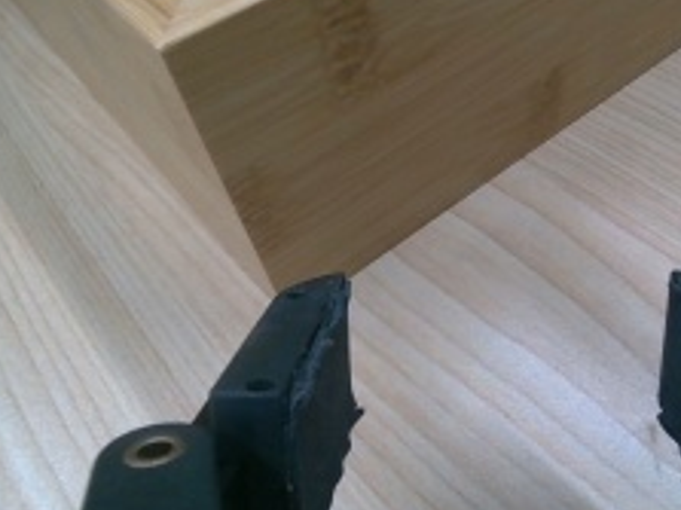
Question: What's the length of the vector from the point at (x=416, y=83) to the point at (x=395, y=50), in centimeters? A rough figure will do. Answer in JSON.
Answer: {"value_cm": 1}

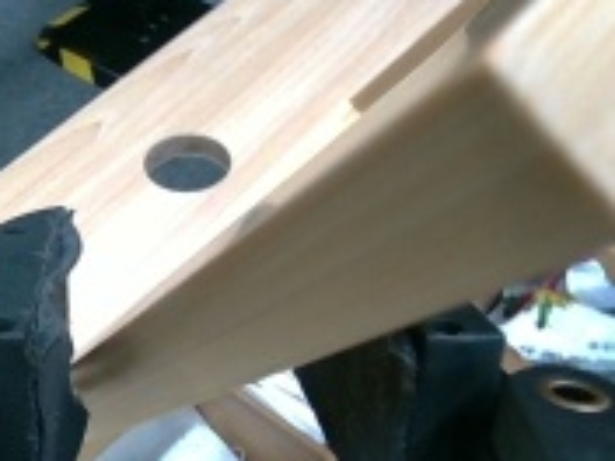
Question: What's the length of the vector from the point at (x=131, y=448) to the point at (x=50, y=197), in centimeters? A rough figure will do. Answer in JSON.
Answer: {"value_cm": 20}

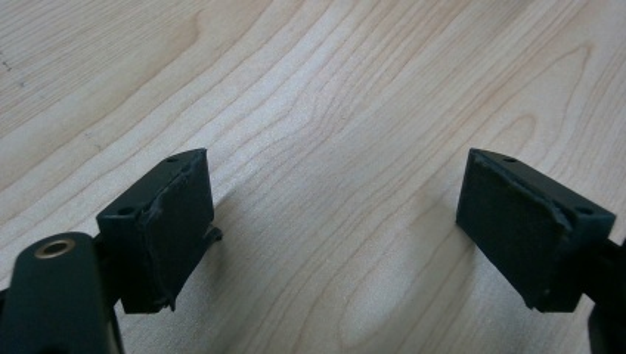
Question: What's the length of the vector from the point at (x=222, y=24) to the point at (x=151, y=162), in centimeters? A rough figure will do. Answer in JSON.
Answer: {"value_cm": 7}

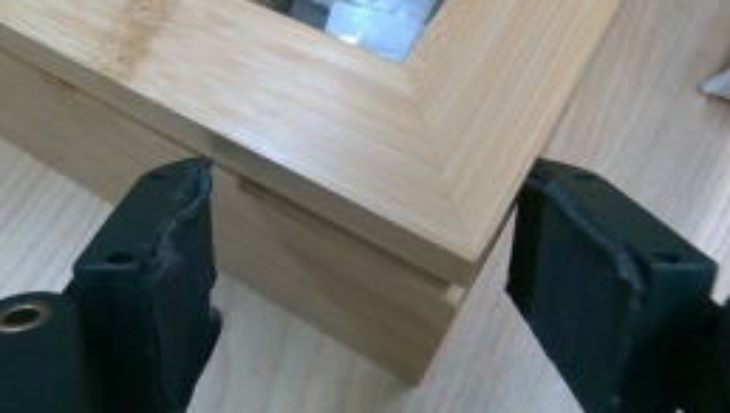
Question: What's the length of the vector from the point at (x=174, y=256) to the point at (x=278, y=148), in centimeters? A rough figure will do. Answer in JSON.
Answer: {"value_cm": 2}

